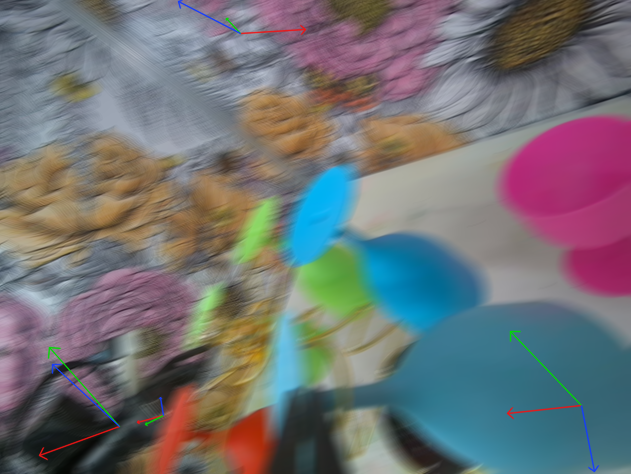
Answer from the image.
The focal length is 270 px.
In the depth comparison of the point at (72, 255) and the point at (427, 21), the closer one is the point at (427, 21).
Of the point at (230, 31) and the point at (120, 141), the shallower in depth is the point at (230, 31).
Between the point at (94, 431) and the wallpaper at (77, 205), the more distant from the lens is the wallpaper at (77, 205).
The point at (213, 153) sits 0.76 m from the camera.
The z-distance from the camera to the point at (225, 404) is 0.76 m.
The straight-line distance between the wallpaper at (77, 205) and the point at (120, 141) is 0.17 m.
